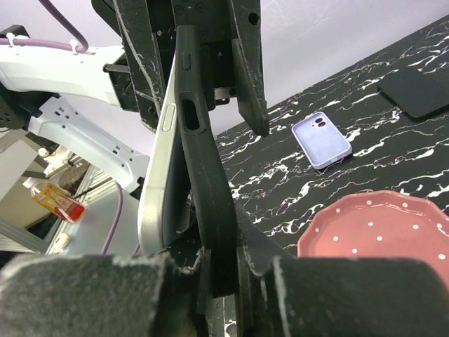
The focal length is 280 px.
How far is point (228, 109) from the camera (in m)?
0.757
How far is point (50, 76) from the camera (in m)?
0.342
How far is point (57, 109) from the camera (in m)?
0.430
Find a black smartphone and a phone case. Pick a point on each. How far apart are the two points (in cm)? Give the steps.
Black smartphone: at (423, 97), depth ≈ 47.7 cm
Phone case: at (323, 143), depth ≈ 53.0 cm
Offset in the image plane ≈ 17.5 cm
Depth offset = 53.0 − 47.7 = 5.3 cm
Total distance = √(offset in the image plane² + depth offset²) = √(17.5² + 5.3²) = 18.3 cm
